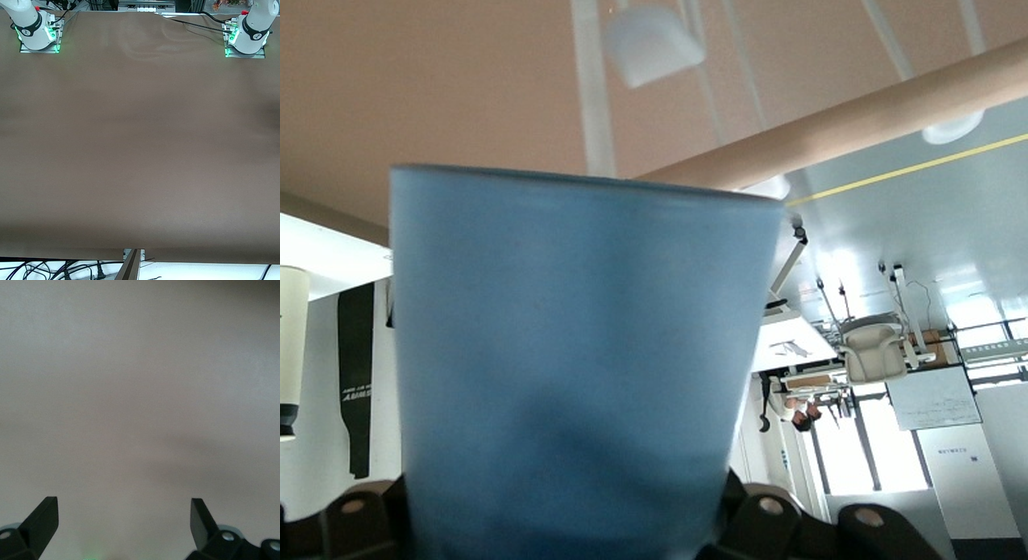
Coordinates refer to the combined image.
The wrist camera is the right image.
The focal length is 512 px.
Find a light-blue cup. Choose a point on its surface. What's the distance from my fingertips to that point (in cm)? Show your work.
Where the fingertips would meet: at (578, 442), depth ≈ 16.4 cm
Light-blue cup: at (573, 363), depth ≈ 8.0 cm
Forward = object depth - fingertip depth = 8.0 - 16.4 = -8.4 cm
Right of the fingertips ≈ 0.4 cm
Down from the fingertips ≈ -4.4 cm
Total distance = √(forward² + right² + down²) = √((-8.4)² + 0.4² + (-4.4)²) = 9.5 cm
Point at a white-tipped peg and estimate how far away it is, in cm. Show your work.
Position in the image: (652, 42)
Opposite edges: (610, 56), (686, 27)
Span in pixels = √((686 - 610)² + (56 - 27)²) = 81 px
True span ≈ 1.9 cm
Distance from the camera = focal length × true span / span in pixels = 512 × 1.9 / 81 = 12.0 cm
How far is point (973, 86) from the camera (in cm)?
12.4
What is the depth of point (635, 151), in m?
0.47
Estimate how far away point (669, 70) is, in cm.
12.8
